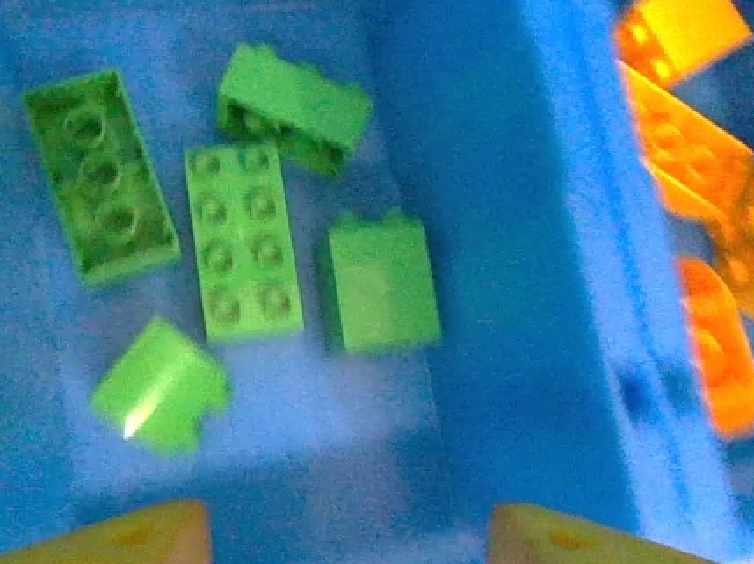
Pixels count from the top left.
Numbering the items starting from the image's left edge, which gets number 1, the green lego at column 276, row 99 or the small green plastic brick at column 109, row 199? the small green plastic brick
Scanning the photo from the right edge inward, does the green lego at column 276, row 99 show up earlier than the small green plastic brick at column 109, row 199? yes
